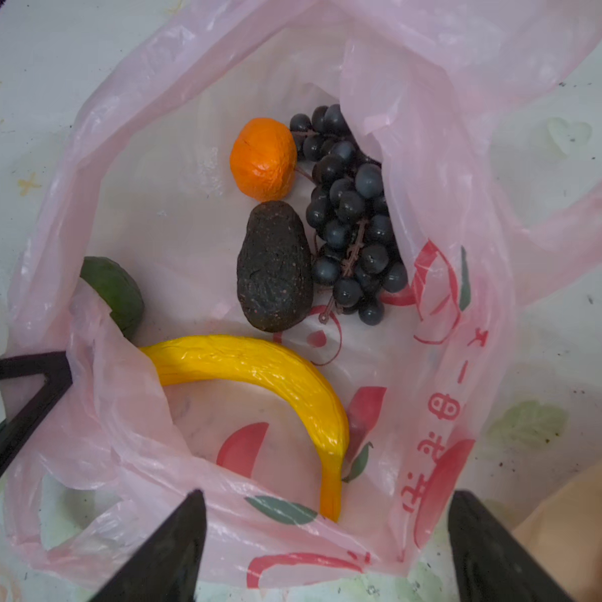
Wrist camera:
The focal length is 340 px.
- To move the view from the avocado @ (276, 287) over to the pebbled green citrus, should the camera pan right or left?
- left
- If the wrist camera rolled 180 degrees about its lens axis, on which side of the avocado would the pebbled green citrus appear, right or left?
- right
